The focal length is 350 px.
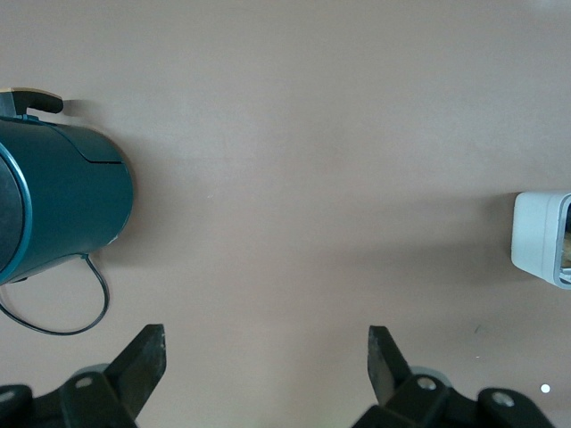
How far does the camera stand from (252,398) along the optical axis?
67.9cm

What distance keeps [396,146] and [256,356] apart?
1.549 feet

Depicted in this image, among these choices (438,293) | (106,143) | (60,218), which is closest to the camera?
(60,218)

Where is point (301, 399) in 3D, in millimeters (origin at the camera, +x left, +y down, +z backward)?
(-25, 358, -679)

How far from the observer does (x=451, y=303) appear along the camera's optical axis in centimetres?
65.2

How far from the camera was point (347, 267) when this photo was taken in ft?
2.108

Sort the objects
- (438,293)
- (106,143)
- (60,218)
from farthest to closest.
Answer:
(438,293) > (106,143) > (60,218)

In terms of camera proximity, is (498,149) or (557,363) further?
(557,363)

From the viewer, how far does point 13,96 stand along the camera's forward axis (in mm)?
478

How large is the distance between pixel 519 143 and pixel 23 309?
97.3cm

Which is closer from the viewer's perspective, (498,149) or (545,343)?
(498,149)

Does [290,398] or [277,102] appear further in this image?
[290,398]

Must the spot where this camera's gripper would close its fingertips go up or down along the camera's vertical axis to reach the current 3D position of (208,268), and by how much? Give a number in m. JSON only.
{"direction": "down", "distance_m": 0.033}

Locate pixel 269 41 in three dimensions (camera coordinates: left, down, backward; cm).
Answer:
(3.2, -30.2, -58.9)

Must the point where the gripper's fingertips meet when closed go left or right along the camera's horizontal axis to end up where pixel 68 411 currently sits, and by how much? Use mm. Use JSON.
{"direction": "left", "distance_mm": 49}

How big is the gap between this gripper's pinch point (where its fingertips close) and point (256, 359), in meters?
0.549

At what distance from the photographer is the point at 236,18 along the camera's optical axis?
0.584 metres

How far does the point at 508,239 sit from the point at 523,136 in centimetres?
18.6

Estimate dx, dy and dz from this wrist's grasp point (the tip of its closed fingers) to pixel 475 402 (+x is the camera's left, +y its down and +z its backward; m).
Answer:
(-0.066, -0.007, 0.062)

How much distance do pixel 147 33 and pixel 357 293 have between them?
1.946 feet

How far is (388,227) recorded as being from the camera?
2.076ft

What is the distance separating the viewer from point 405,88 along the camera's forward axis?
0.600 metres

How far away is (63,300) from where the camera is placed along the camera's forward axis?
655mm

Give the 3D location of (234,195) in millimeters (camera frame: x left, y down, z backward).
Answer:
(98, -40, -625)

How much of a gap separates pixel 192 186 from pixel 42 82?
314mm

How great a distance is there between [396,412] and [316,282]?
22.18 inches

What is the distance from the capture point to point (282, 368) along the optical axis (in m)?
0.670
